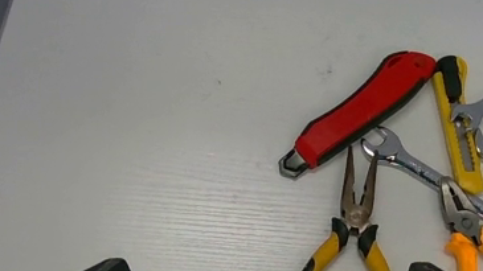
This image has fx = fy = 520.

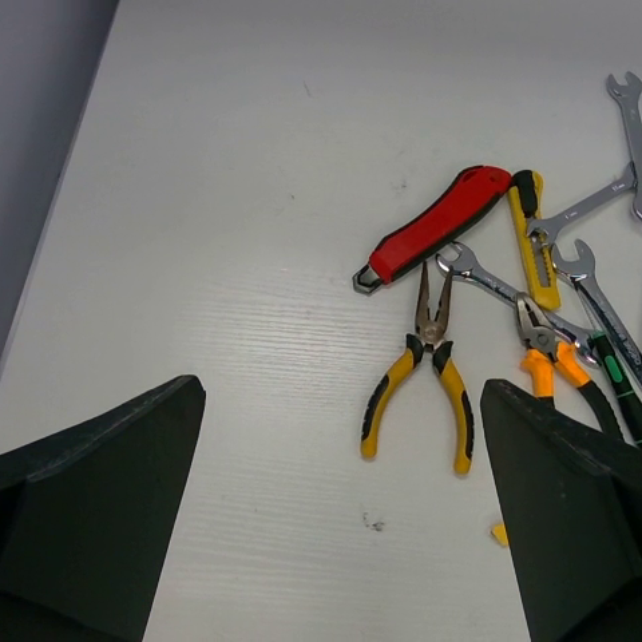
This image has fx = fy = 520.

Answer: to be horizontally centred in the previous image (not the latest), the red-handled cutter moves left.
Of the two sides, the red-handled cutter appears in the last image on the right.
